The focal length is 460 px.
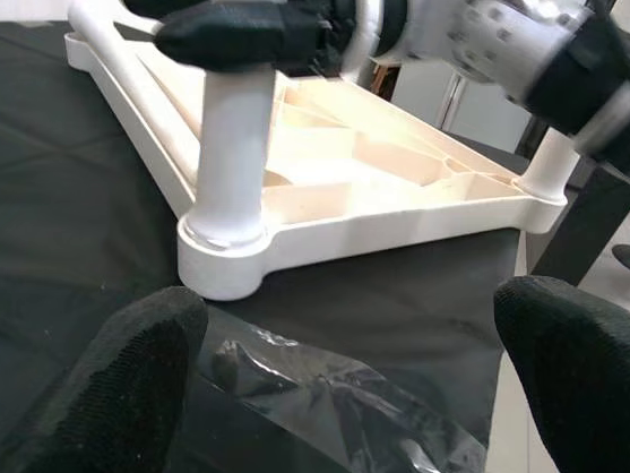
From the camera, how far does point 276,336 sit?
263 millimetres

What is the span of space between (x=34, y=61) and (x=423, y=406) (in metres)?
0.62

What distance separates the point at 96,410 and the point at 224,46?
172 millimetres

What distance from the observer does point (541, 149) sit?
45.4 centimetres

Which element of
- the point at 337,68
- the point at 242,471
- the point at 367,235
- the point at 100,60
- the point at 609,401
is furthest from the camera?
the point at 100,60

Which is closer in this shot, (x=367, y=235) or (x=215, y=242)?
(x=215, y=242)

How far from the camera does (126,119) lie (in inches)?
16.48

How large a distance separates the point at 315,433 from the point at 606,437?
0.17 metres

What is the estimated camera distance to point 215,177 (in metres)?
0.26

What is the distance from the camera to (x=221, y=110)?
0.23 m

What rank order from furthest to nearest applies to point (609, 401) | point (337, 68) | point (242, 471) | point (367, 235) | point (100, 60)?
1. point (100, 60)
2. point (367, 235)
3. point (337, 68)
4. point (242, 471)
5. point (609, 401)

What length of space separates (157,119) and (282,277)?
0.571 ft

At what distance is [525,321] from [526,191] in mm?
417

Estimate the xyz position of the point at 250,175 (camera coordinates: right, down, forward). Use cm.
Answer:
(-3.6, -3.3, 25.8)

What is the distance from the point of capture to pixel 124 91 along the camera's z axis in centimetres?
42.8

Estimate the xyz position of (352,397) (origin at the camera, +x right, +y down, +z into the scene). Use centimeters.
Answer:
(1.9, 8.3, 23.7)

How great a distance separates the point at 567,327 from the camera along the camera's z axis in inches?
3.04

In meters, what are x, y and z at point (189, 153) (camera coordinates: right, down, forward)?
(-0.091, -0.060, 0.338)

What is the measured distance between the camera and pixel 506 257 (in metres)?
0.41

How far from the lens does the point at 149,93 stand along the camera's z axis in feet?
1.33

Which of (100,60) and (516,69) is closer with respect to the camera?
(516,69)

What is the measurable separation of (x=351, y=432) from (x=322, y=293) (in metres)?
0.11

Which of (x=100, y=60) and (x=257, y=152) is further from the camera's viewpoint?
(x=100, y=60)
